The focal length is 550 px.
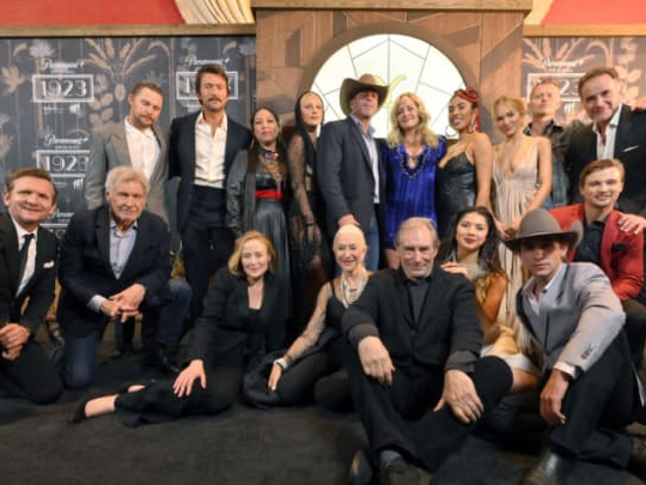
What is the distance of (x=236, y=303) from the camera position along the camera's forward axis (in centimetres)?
256

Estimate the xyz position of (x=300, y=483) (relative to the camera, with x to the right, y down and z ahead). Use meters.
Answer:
(-0.07, 0.79, 1.81)

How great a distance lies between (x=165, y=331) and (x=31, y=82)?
2.52m

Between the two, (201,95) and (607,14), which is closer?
(201,95)

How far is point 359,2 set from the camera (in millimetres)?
3878

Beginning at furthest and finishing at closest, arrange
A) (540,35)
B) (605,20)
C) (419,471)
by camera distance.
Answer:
(605,20) → (540,35) → (419,471)

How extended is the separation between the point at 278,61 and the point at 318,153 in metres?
1.27

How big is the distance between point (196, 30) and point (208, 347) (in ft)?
8.70

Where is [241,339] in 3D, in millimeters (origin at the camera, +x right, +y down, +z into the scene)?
(-386, 456, 2580)

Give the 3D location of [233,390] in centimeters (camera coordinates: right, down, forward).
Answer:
(-39, 65, 241)

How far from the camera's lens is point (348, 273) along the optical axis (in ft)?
8.23

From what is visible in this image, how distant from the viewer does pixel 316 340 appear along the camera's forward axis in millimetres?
2545

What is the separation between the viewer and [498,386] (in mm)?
1836

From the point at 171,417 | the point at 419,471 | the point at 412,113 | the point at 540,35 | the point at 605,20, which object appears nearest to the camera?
the point at 419,471

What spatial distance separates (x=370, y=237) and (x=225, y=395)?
3.85ft

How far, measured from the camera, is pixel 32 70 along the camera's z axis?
4184mm

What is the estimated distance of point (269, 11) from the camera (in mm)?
3869

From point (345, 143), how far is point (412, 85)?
4.63 feet

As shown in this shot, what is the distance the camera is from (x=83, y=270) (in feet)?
9.18

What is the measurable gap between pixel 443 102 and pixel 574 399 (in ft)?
9.20

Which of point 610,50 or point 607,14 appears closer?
point 610,50

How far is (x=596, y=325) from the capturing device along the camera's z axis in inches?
68.9

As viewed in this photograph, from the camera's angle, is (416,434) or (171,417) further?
(171,417)
